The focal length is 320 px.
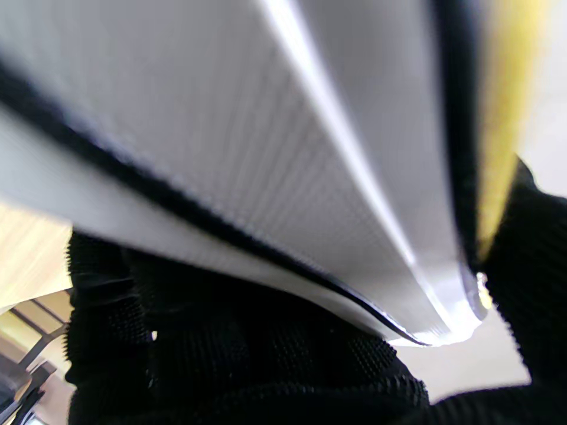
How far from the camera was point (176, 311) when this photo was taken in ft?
0.233

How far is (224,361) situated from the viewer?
0.070m

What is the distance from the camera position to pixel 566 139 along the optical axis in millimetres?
297

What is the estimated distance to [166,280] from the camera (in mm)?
72

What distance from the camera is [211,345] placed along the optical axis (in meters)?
0.071
